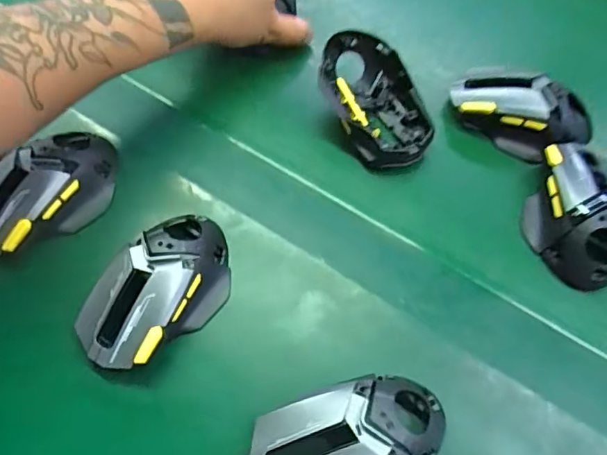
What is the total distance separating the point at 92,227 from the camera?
1.317 ft

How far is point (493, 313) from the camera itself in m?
0.38

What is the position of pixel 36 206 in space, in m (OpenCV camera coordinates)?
(-0.184, -0.015, 0.370)

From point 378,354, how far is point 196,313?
0.415ft

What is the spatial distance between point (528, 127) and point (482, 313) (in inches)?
6.24

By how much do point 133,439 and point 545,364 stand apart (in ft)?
0.89

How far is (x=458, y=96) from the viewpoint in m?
0.45

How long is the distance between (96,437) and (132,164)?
7.96 inches

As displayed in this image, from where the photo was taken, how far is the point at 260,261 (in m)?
0.39

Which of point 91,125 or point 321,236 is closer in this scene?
point 321,236

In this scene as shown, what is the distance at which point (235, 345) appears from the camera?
0.36 m

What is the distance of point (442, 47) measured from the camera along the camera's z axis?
78.3cm

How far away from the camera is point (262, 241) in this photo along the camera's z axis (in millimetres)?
397

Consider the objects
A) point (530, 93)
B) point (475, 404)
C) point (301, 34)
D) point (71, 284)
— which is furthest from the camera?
point (301, 34)

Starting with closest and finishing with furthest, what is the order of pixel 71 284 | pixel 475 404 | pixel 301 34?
1. pixel 475 404
2. pixel 71 284
3. pixel 301 34

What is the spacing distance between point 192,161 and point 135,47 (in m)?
0.10

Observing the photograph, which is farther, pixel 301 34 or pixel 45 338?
pixel 301 34

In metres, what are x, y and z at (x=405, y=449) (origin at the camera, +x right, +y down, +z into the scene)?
(0.058, 0.127, 0.307)

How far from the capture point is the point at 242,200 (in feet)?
1.36

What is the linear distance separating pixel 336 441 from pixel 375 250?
136mm

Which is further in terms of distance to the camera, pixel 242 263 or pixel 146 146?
pixel 146 146

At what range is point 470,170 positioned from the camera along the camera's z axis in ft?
1.42

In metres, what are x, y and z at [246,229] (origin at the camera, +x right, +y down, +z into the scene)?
(-0.042, 0.002, 0.399)
